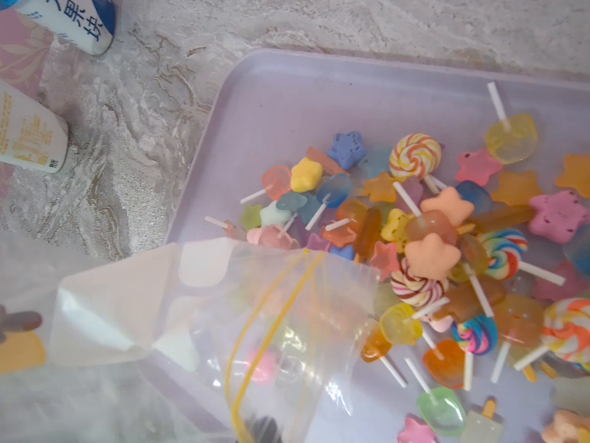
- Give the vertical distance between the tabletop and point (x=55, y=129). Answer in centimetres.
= 1.8
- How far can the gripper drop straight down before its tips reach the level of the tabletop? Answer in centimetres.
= 12.0
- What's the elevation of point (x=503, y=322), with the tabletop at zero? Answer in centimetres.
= 1.8
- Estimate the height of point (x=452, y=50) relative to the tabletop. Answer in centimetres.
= 0.0
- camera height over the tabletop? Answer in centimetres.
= 20.9
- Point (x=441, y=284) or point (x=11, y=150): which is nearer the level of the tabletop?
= point (x=441, y=284)
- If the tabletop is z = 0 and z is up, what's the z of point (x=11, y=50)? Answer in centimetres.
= 1.8
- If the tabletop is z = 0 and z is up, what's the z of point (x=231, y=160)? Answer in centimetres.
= 0.0
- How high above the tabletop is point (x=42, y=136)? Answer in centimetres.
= 3.2
